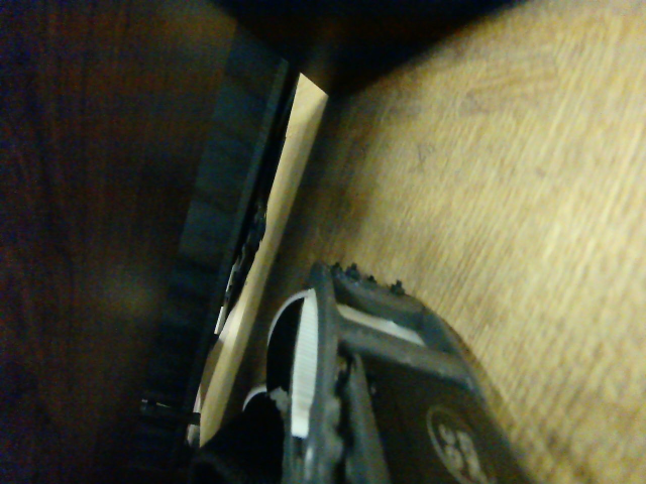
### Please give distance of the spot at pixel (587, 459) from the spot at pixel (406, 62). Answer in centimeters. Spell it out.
Fourteen centimetres

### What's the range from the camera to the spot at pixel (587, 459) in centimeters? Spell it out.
Four centimetres

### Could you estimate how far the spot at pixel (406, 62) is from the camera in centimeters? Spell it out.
Thirteen centimetres

